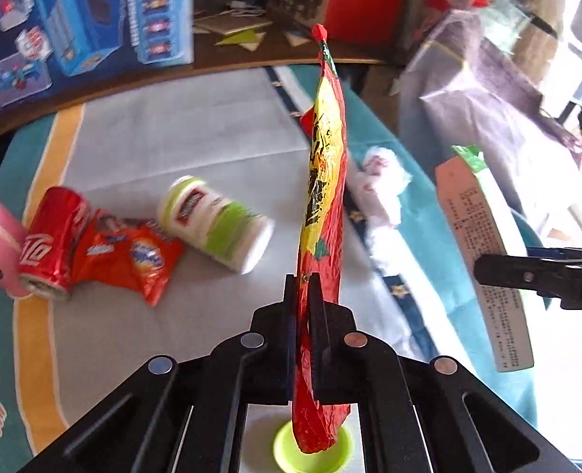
[request] The surface at [343, 352]: more than 18 centimeters from the lens or not?
[A] No
[B] Yes
[reply] [A] No
[request] The surface at [475, 180]: more than 30 centimeters from the lens or not?
[A] Yes
[B] No
[reply] [B] No
[request] The surface at [160, 296]: more than 50 centimeters from the lens or not?
[A] No
[B] Yes
[reply] [A] No
[request] The surface at [135, 56]: more than 20 centimeters from the lens or not?
[A] Yes
[B] No
[reply] [A] Yes
